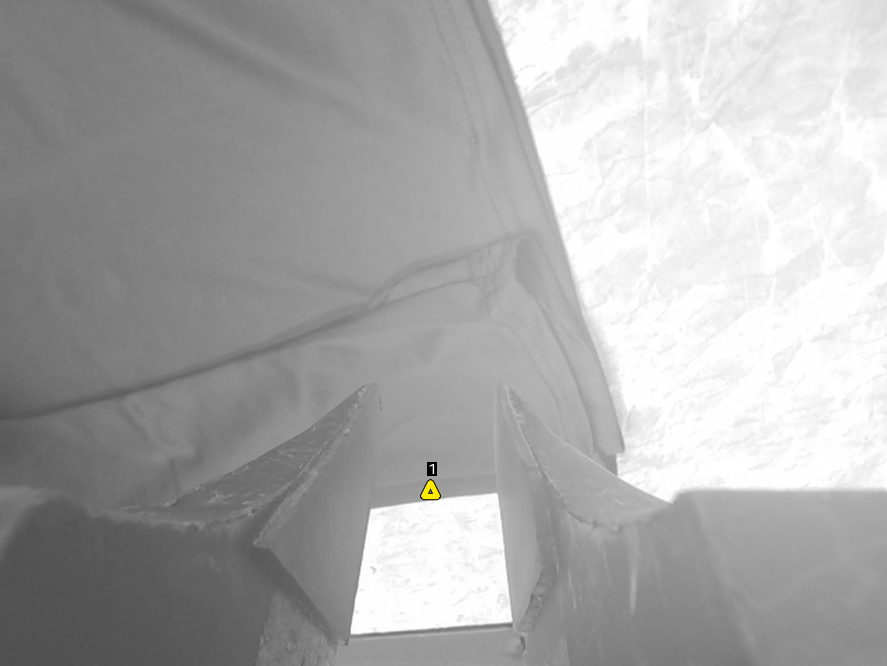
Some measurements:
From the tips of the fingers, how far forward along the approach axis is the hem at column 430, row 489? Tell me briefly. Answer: About 2 inches.
